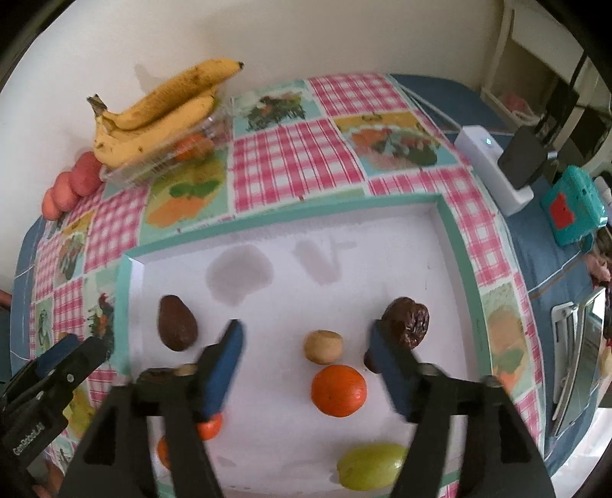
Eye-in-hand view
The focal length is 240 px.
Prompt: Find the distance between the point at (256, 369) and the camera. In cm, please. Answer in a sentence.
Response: Relative to the camera, the point at (256, 369) sits at a depth of 16.0 cm.

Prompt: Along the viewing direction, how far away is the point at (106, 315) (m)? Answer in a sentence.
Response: The distance between the lens and the point at (106, 315) is 0.192 m.

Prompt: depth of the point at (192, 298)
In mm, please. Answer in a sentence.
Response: From where the picture was taken, the point at (192, 298) is about 182 mm away.

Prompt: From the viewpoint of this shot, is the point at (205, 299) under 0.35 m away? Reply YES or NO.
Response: YES

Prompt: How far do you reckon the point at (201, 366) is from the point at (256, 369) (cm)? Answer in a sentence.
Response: The point at (201, 366) and the point at (256, 369) are 9.6 cm apart.

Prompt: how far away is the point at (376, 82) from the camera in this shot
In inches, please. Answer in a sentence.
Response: The camera is separated from the point at (376, 82) by 10.7 in.

